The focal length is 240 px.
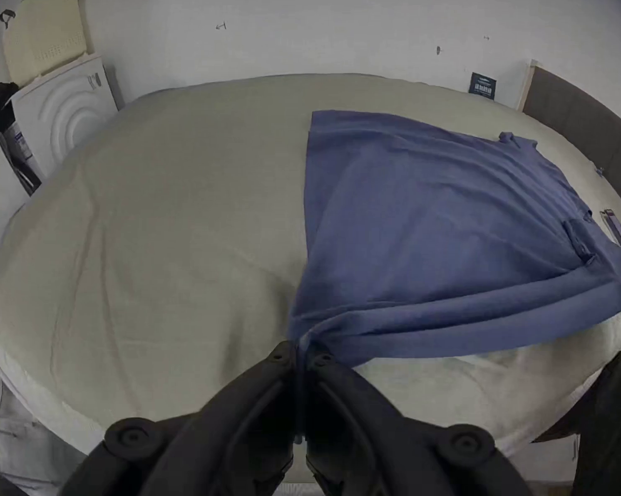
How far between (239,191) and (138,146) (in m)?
0.350

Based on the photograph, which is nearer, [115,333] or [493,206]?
[115,333]

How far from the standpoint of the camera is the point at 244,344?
172 millimetres

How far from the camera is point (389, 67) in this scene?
0.826 meters

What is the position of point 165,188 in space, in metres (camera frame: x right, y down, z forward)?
(-0.210, -0.087, 0.293)

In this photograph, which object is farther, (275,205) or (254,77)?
(254,77)

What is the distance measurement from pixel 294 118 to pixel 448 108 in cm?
50.2

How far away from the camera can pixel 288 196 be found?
27.1cm

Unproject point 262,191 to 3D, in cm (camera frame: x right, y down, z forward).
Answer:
(-5.9, -6.9, 27.7)

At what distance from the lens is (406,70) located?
0.828m

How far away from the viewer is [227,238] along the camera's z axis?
233 millimetres

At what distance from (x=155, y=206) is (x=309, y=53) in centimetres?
96.1

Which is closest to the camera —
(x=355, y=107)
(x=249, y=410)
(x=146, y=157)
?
(x=249, y=410)

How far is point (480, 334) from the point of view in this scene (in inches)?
6.17

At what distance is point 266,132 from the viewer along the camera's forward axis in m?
0.382

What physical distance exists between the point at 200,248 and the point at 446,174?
0.297 m

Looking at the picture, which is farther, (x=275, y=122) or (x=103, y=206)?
(x=275, y=122)

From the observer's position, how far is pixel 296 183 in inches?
11.23

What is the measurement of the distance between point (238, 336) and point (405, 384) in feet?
0.447

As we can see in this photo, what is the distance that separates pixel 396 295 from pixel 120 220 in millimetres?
351

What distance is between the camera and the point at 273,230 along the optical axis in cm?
23.9

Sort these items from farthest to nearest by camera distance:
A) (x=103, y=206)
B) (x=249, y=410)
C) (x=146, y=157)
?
(x=146, y=157), (x=103, y=206), (x=249, y=410)

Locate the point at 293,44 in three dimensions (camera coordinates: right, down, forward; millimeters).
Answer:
(-65, -864, 756)
